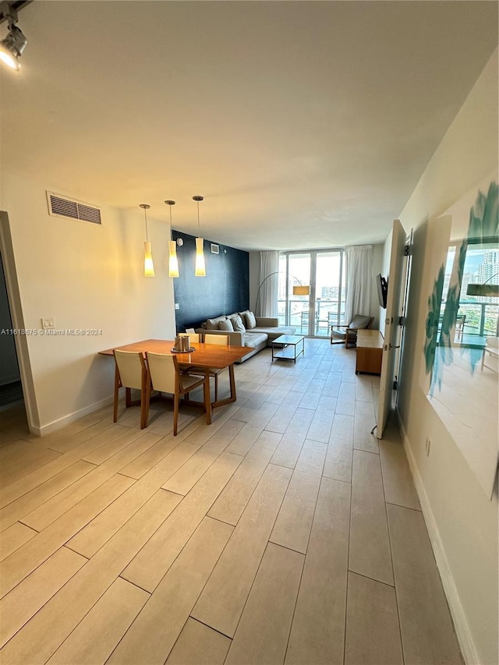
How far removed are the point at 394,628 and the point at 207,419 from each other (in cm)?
208

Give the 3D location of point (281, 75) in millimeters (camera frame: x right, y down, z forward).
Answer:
(153, -1220, 1260)

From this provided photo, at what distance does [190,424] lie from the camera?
9.59 feet

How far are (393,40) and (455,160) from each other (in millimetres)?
835

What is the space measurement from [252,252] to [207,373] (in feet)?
18.6

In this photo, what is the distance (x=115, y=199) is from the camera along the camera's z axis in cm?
307

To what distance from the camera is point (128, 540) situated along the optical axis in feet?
5.24

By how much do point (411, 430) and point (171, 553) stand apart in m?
2.07

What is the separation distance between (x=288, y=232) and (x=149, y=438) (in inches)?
165

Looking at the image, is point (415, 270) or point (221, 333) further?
point (221, 333)

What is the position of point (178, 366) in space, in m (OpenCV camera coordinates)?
(-0.73, 0.34, 2.70)

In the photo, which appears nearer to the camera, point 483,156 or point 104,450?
point 483,156

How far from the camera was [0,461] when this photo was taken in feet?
7.57

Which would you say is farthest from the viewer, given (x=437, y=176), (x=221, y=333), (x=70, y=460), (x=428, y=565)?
(x=221, y=333)

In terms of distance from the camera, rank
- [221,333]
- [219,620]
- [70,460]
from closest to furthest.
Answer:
1. [219,620]
2. [70,460]
3. [221,333]

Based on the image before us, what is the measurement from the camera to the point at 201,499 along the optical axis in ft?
6.22

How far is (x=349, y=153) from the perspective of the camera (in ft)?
6.66

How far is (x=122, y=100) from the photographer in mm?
1428

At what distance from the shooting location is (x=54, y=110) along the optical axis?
1.50m

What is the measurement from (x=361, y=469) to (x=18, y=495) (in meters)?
2.62

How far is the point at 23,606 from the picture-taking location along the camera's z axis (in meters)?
1.27

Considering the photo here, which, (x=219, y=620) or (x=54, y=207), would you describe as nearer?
(x=219, y=620)

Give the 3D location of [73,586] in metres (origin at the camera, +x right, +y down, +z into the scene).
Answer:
(-0.90, 1.30, 1.36)
